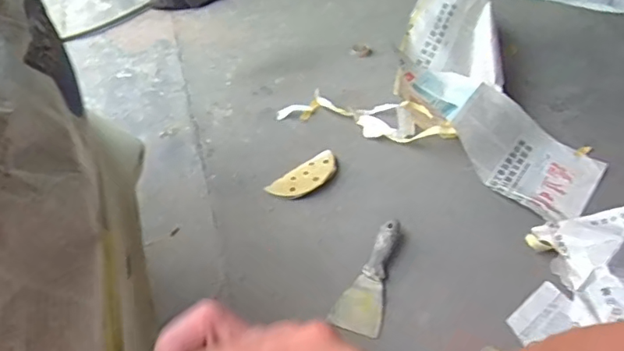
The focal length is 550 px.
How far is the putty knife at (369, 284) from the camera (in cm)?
84.7
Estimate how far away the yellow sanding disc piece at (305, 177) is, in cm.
99.8
